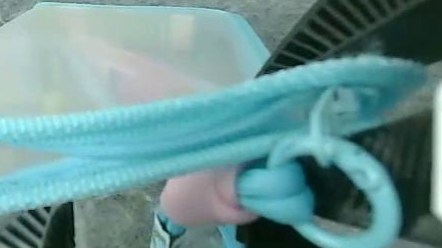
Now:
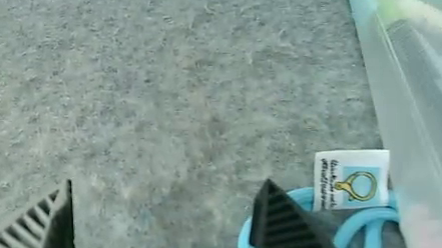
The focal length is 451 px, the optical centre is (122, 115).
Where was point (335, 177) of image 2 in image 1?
moved
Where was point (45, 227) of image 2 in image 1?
on the gripper
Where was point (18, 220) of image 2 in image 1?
on the gripper
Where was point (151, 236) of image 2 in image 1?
out of view
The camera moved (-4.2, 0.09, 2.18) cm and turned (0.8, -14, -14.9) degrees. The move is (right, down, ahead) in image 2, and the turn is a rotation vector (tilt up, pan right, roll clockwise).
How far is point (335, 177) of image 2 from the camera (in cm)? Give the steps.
In image 1: it moved, so can't triangulate
Estimated depth ≈ 18.7 cm
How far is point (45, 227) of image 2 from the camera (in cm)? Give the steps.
In image 1: it moves with the camera, so can't triangulate
Estimated depth ≈ 10.6 cm
